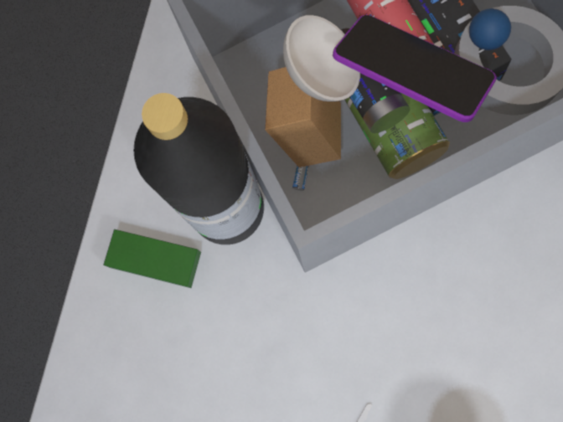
From the lens, the ball at (489, 28) is about 657 mm away.
Of the bottle at (198, 167) and pixel (338, 151), the camera is farther from pixel (338, 151).
Seen from the camera, of pixel (384, 120) and pixel (286, 18) the further one is pixel (286, 18).
The distance from the phone at (415, 68) to the ball at (489, 28) is 86 mm.
Straight-line distance, pixel (501, 72) to the bottle at (198, 167): 400 mm.
Between pixel (501, 72) and the phone at (415, 68), the more distant from the lens is pixel (501, 72).
